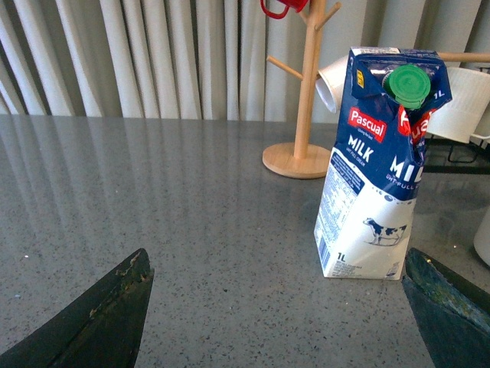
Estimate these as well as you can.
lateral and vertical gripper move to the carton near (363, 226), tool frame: 0.088m to the right and 0.082m down
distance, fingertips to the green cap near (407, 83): 0.184m
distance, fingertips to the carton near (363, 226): 0.173m
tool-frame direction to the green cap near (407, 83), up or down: up
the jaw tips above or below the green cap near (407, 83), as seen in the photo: below
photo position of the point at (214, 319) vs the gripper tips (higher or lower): lower
